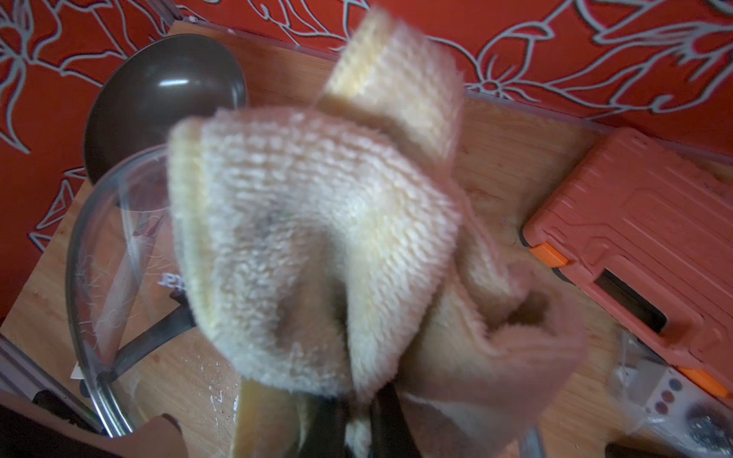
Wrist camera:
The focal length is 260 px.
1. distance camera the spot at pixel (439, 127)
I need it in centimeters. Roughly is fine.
6 centimeters
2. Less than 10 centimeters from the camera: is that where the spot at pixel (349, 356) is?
Yes
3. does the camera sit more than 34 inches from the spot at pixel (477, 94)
No
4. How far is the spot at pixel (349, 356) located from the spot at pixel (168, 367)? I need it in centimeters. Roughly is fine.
50 centimeters
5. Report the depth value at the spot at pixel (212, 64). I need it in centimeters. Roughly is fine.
47 centimeters
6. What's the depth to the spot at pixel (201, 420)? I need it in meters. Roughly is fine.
0.40 meters
